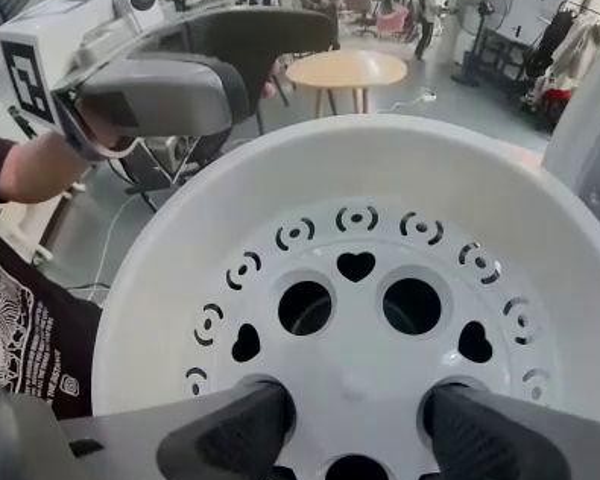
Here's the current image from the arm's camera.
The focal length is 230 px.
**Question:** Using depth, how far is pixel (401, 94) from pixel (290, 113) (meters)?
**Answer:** That's roughly 1.553 meters.

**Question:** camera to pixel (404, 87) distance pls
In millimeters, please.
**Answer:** Pixel (404, 87) sits about 2992 millimeters away.

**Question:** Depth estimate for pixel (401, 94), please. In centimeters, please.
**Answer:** Somewhere near 283.7 centimeters.

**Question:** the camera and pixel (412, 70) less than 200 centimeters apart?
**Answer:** nope

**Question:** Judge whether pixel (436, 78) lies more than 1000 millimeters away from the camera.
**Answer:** yep

